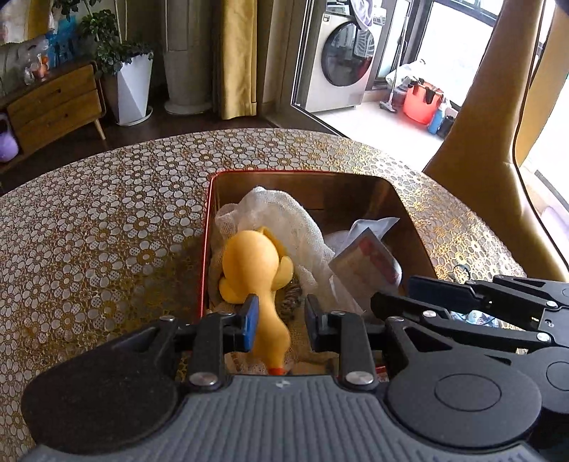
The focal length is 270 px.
**Report the depth value at pixel (152,81). Use a full sentence.**
The z-distance from the camera to pixel (152,81) is 1.26m.

**How far from pixel (441,408) is pixel (414,208)? Use a full sentence.**
The straight-line distance between pixel (414,208) and pixel (441,408) is 0.32m.

**If I'm looking through this camera, how far away is pixel (441,408)? Use a full sentence.**
The depth at pixel (441,408) is 0.05m.

**How far does the camera sit from pixel (398,50)? Use a full sentence.**
The camera's distance to pixel (398,50) comes out to 1.64m.

**Estimate, in the real 3D scene, the distance from pixel (152,81) to pixel (468,241). Use a full sentence.**
The 3D distance between pixel (152,81) and pixel (468,241) comes to 1.70m.

**For pixel (440,121) and pixel (468,241), whose distance to the camera is larger? Use a full sentence.**
Of pixel (440,121) and pixel (468,241), the camera is farther from pixel (440,121).

**distance from pixel (440,121) to pixel (325,107)? Use a full sentence.**
The direct distance between pixel (440,121) and pixel (325,107) works out to 0.97m.

**Which is more close to camera, pixel (325,107) or pixel (414,208)? Use a full sentence.**
Between pixel (325,107) and pixel (414,208), the lens is nearest to pixel (414,208).

